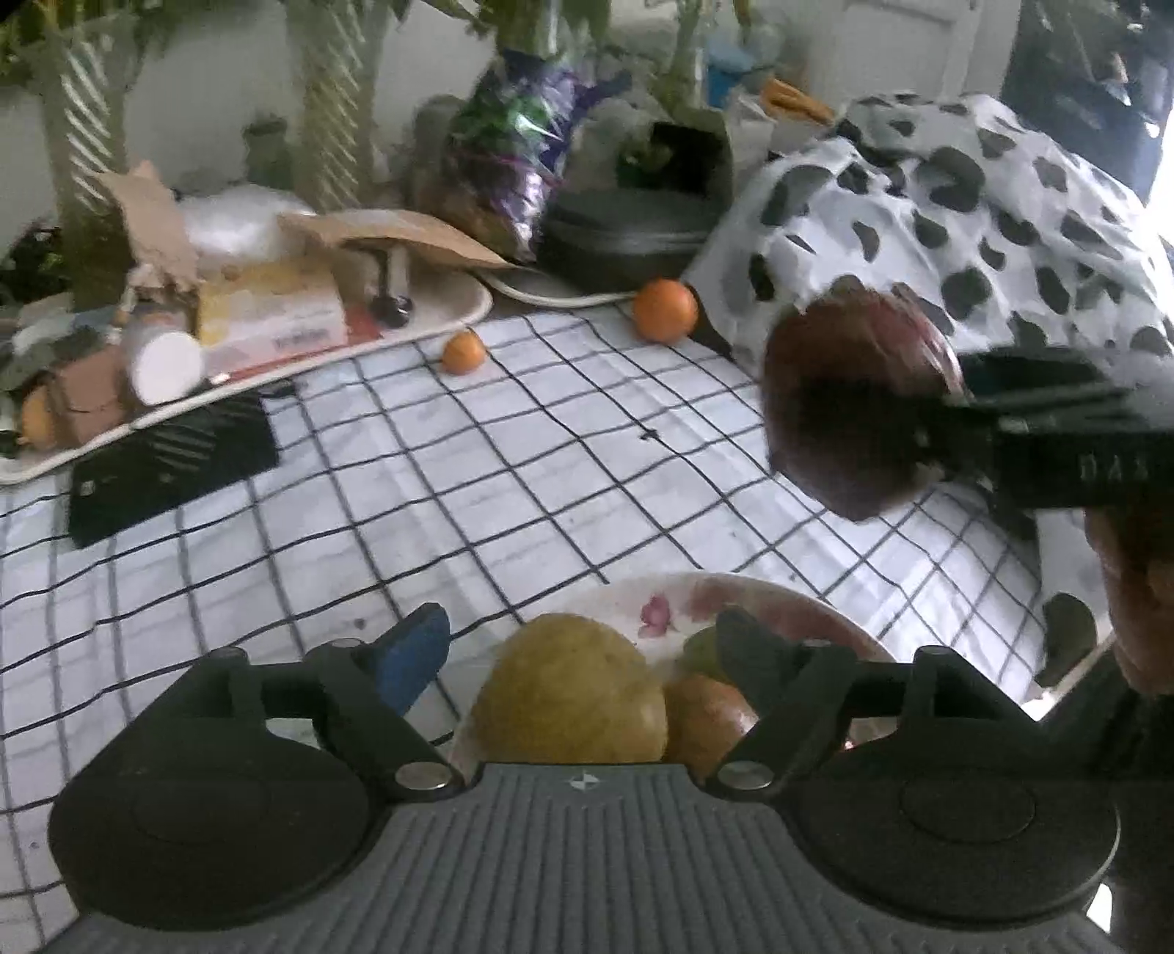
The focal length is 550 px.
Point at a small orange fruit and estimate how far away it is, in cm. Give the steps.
Location: (666, 306)
Edges: (632, 311), (698, 311)
Size in the image = 698 - 632 = 66 px
Real size: about 5.2 cm
Distance from the camera = focal length * real size / size in the image = 550 * 5.2 / 66 = 43.3 cm
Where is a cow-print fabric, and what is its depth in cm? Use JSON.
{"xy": [1012, 240], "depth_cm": 44.0}
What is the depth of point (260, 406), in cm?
30.0
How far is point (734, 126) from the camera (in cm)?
50.1
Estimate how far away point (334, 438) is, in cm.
30.0
